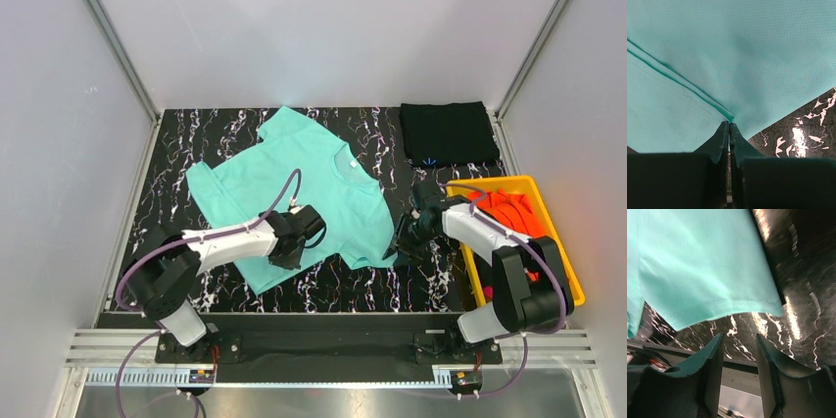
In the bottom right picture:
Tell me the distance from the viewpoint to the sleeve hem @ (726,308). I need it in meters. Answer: Around 0.17 meters.
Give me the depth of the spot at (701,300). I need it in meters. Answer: Around 0.18 meters.
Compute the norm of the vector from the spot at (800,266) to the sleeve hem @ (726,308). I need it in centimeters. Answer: Around 8 centimeters.
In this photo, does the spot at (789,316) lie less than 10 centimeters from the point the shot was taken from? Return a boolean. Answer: False
